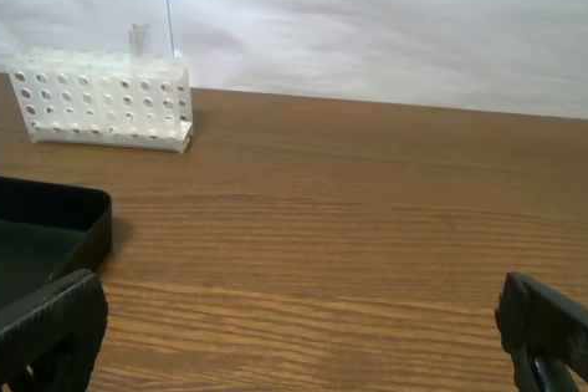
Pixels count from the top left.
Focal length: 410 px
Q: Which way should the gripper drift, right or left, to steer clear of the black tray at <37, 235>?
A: right
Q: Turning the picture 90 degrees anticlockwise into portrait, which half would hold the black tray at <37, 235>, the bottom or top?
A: bottom
